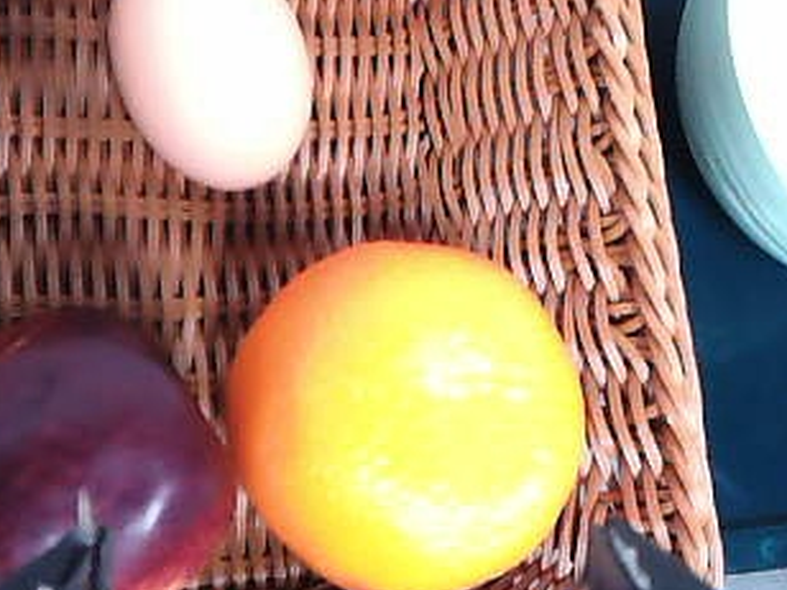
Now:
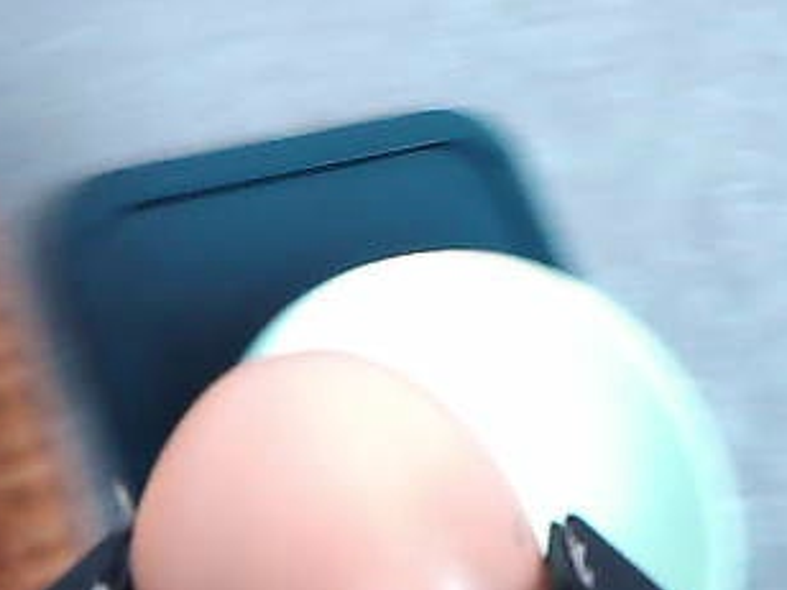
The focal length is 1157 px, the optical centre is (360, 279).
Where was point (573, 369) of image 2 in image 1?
out of view
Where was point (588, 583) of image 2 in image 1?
on the gripper
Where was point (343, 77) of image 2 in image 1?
out of view
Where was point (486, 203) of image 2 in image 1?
out of view
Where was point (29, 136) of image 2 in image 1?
out of view
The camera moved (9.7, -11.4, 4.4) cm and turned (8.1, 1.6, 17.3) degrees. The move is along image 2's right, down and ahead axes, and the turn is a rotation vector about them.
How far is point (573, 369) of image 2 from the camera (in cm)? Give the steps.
Match in image 1: out of view, so can't triangulate
Depth ≈ 33.3 cm
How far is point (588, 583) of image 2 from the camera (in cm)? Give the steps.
Match in image 1: it moves with the camera, so can't triangulate
Depth ≈ 10.9 cm
